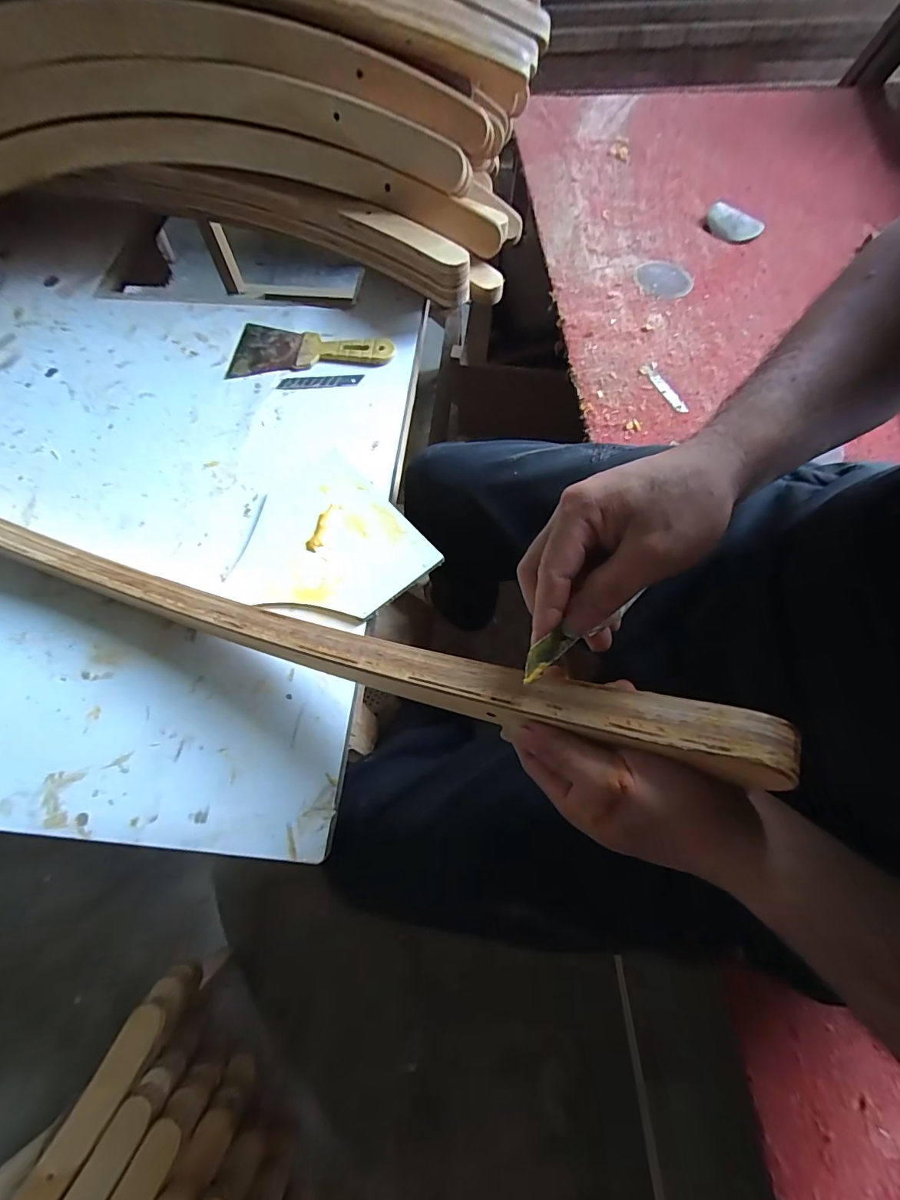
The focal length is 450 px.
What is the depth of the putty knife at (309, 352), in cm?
57.0
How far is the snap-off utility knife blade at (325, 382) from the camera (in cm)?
54.9
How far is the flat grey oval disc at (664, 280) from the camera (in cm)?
74.5
